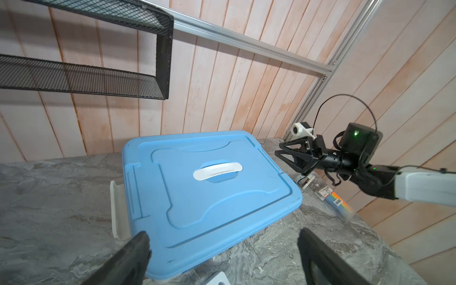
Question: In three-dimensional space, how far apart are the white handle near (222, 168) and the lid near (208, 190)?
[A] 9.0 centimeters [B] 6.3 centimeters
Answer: [B] 6.3 centimeters

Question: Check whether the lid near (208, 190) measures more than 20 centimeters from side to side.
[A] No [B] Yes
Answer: [B] Yes

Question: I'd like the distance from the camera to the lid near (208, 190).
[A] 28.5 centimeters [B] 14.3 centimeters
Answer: [A] 28.5 centimeters

